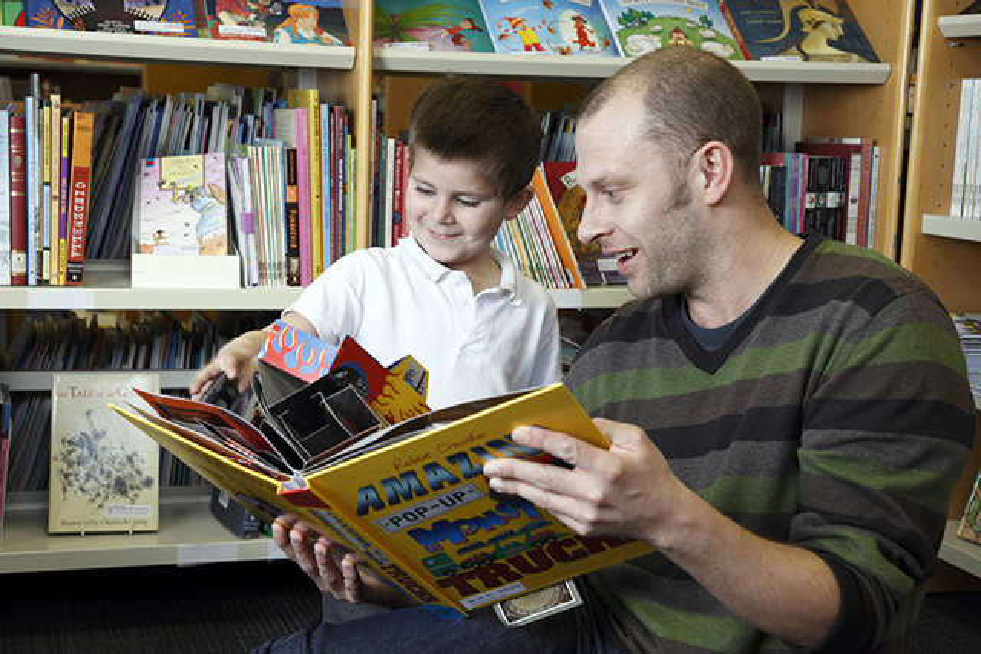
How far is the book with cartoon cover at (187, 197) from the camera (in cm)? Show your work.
Opposite edges: (183, 155), (183, 254)
Actual size ≈ 21.1 cm
Apparent size = 254 − 155 = 99 px
Focal length ≈ 850 px
Depth = focal length × actual size ÷ apparent size = 850 × 21.1 ÷ 99 = 181.2 cm
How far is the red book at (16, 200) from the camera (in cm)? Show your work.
Opposite edges: (16, 116), (19, 285)
Actual size ≈ 33.5 cm
Apparent size = √((19 − 16)² + (285 − 116)²) = 169 px
Depth = focal length × actual size ÷ apparent size = 850 × 33.5 ÷ 169 = 168.5 cm
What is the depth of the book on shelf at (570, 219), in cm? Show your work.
Opposite edges: (554, 162), (606, 284)
Actual size ≈ 31.7 cm
Apparent size = √((606 − 554)² + (284 − 162)²) = 133 px
Depth = focal length × actual size ÷ apparent size = 850 × 31.7 ÷ 133 = 202.6 cm
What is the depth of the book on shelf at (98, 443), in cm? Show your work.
Opposite edges: (104, 372), (104, 532)
Actual size ≈ 34.9 cm
Apparent size = 532 − 372 = 160 px
Depth = focal length × actual size ÷ apparent size = 850 × 34.9 ÷ 160 = 185.4 cm
